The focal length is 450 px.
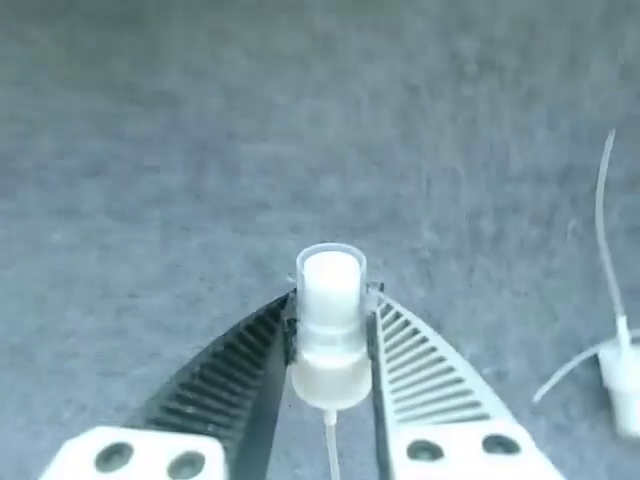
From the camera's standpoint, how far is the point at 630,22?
0.749 feet

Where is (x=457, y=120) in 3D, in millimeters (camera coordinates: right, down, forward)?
(77, -67, 254)

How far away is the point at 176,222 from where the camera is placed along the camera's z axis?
1.004 feet

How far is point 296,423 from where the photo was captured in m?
0.29

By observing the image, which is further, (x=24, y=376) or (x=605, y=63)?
(x=24, y=376)

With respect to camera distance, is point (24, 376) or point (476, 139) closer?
point (476, 139)

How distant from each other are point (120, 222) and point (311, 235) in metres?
0.14

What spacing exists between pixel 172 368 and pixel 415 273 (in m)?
0.18

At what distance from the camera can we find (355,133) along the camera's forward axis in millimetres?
270

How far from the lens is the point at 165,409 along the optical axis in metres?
0.09

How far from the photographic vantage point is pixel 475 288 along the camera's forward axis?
25.5 cm

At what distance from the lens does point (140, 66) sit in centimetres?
30.7

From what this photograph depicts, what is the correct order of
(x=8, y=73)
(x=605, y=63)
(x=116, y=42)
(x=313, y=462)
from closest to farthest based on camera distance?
(x=605, y=63)
(x=313, y=462)
(x=116, y=42)
(x=8, y=73)

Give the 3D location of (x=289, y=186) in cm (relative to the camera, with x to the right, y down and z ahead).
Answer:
(-1.9, -3.4, 28.3)

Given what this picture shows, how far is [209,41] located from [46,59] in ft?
0.43

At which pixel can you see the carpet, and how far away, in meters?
(201, 120), 0.297 meters

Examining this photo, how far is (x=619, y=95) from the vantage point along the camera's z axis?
0.23 m

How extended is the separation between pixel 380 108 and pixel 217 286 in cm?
15.3

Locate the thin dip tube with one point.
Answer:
(329, 451)
